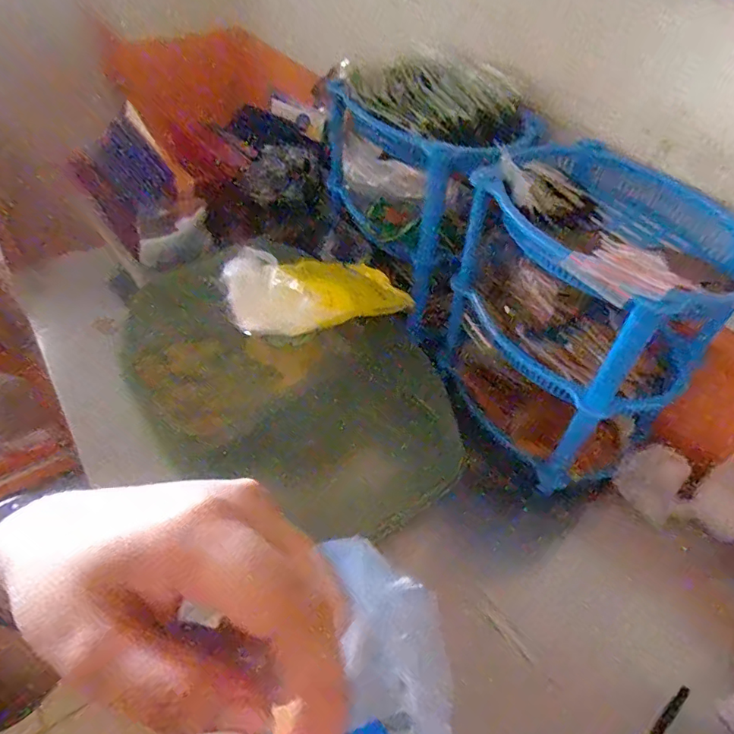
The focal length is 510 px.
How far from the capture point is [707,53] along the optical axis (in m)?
0.503

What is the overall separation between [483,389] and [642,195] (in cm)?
27.8

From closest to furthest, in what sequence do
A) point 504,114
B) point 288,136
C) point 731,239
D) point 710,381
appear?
1. point 731,239
2. point 710,381
3. point 504,114
4. point 288,136

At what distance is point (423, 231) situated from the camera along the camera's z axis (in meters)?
0.670

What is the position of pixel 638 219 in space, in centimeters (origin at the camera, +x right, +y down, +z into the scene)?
(28.3, -15.3, 53.0)

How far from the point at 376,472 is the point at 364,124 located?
18.27 inches

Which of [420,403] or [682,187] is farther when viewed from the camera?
[420,403]

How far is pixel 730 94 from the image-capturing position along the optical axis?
49.5 centimetres

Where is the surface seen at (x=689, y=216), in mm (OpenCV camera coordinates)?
(325, -150, 511)

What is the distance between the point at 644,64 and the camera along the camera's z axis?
549 mm

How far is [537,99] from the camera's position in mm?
631

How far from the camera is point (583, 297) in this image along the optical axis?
578 millimetres

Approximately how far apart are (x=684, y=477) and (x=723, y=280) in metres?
0.244

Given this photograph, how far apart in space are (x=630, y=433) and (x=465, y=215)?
338 mm

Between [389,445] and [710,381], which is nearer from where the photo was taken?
[710,381]

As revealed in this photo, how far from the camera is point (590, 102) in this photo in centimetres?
59.5

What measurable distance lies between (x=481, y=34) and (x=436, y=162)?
0.203m

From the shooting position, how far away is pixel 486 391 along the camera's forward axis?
0.653 metres

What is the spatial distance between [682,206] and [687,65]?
0.471 feet

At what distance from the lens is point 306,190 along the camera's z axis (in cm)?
84.8

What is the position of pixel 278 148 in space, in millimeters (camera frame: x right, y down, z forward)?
(-138, -340, 803)

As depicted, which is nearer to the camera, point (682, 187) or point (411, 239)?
point (682, 187)

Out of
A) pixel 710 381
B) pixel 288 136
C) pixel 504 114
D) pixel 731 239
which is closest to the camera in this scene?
pixel 731 239
